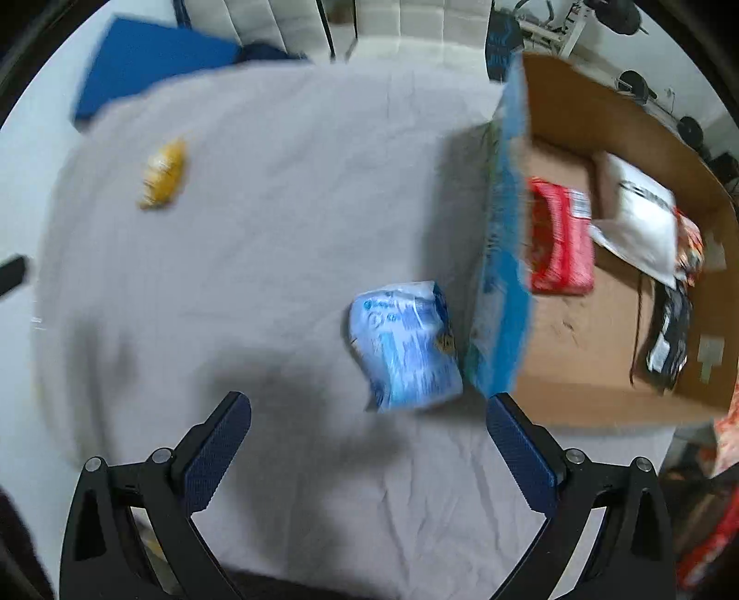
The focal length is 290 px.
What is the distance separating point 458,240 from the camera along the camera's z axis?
21.4 centimetres

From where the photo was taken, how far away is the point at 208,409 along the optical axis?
21.9 cm

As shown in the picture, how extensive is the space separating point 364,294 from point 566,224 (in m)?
0.172

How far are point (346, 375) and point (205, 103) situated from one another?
1.143ft

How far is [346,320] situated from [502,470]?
0.631 ft

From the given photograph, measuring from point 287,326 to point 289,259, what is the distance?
0.054 m

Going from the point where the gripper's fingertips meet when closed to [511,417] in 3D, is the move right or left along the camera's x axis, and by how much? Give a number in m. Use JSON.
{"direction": "right", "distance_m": 0.048}

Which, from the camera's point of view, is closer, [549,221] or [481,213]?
[549,221]

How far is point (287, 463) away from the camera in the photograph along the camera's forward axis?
0.708 ft

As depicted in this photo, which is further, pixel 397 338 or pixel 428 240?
pixel 428 240

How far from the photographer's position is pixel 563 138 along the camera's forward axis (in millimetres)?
194

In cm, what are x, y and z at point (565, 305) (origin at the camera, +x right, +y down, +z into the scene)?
(16.9, -0.6, 20.4)

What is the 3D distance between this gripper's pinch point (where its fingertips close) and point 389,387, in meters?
0.060

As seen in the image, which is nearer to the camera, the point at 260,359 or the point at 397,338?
the point at 397,338

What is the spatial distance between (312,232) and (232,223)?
0.077 metres

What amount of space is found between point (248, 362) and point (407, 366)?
0.130m

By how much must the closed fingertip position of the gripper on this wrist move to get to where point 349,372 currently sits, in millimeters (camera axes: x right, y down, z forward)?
(-16, 9, 86)

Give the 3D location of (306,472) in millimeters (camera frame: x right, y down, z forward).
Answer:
(-54, 138, 215)

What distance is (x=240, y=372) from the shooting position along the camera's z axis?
8.62 inches

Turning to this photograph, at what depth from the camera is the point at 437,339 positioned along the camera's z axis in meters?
0.190

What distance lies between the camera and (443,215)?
215 millimetres

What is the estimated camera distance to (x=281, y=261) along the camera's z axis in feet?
0.723

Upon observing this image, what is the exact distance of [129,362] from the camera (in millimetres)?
224

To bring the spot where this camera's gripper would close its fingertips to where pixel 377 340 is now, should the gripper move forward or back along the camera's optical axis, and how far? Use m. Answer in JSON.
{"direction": "forward", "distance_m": 0.061}

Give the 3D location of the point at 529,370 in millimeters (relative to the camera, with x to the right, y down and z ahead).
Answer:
(131, 47, 204)
